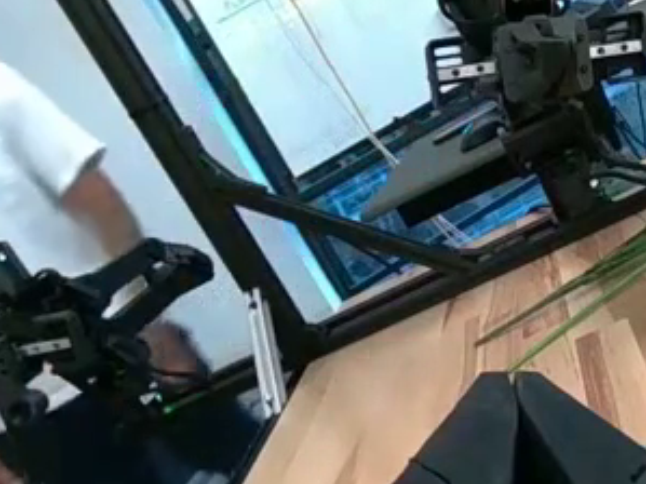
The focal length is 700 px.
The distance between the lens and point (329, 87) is 314.9 cm.
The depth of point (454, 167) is 115.2 cm.
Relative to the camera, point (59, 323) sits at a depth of 85.3 cm.
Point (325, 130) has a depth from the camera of 318.5 cm.
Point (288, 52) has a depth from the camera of 312.5 cm.
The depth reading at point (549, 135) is 69.2 cm.
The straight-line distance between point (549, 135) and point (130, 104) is 43.2 cm.
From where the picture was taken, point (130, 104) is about 78.1 cm away.
